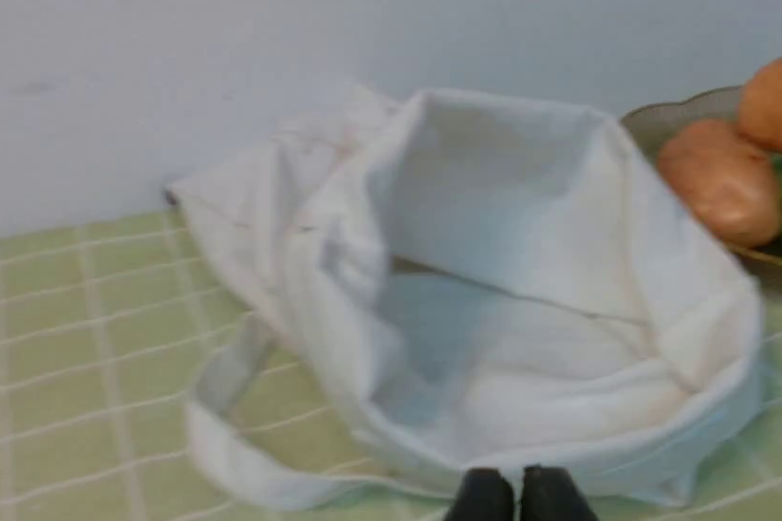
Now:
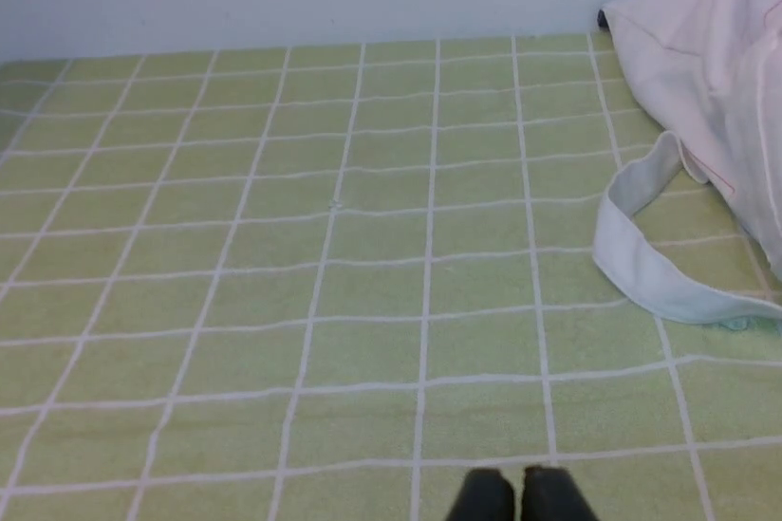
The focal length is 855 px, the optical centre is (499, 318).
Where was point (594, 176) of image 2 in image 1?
[187, 366]
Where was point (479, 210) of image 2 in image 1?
[61, 431]
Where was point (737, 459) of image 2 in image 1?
out of view
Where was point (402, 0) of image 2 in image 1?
out of view
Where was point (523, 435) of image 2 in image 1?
out of view
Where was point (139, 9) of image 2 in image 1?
out of view
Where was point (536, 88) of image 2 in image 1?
[114, 278]
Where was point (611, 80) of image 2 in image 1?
[195, 257]
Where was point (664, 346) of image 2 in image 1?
out of view
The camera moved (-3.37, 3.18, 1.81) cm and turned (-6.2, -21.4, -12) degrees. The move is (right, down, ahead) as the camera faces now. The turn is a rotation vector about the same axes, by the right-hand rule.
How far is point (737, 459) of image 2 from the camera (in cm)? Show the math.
Match in image 1: out of view, so can't triangulate
Depth by eye: about 28.9 cm
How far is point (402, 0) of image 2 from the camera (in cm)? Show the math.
Match in image 1: out of view, so can't triangulate
Depth by eye: about 52.7 cm
